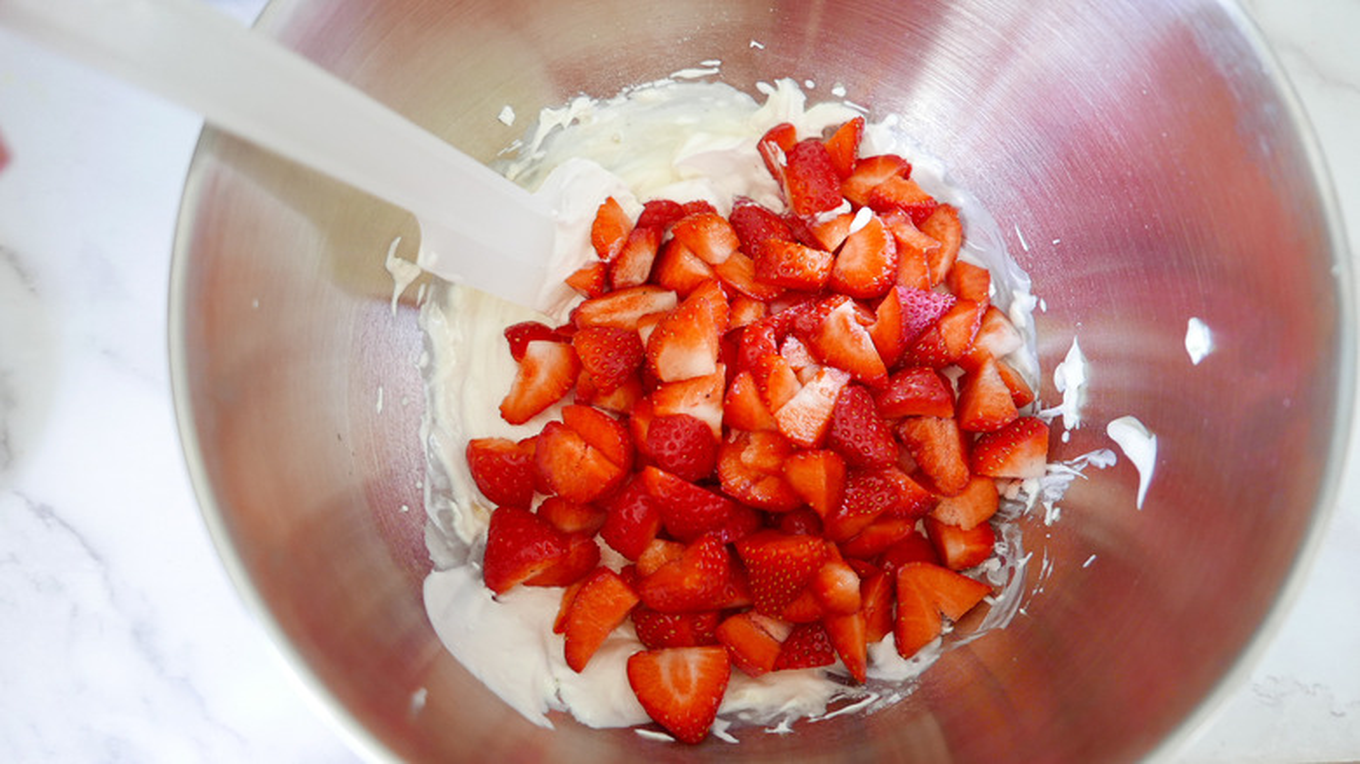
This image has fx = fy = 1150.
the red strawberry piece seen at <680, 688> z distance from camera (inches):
10.9
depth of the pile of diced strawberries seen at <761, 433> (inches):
11.8
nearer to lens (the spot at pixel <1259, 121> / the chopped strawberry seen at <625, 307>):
spot at pixel <1259, 121>
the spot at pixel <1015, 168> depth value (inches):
12.0
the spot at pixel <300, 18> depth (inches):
10.0
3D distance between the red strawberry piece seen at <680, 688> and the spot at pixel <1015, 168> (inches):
6.3
